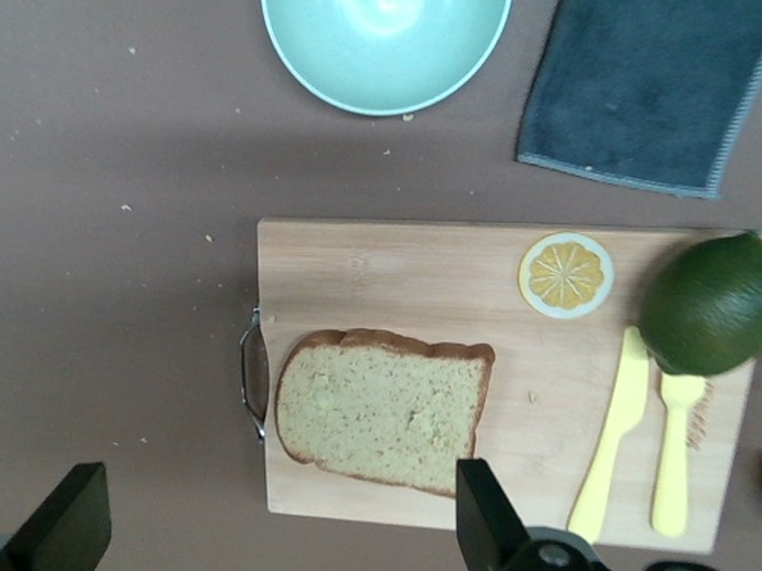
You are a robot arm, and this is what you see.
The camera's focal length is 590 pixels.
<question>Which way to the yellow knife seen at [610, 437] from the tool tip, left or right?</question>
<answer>right</answer>
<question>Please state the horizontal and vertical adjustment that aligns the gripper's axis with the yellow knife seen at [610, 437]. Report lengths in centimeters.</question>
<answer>right: 21.2 cm, down: 9.4 cm</answer>
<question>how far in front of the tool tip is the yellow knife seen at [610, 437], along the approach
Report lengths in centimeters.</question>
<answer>23.0 cm</answer>
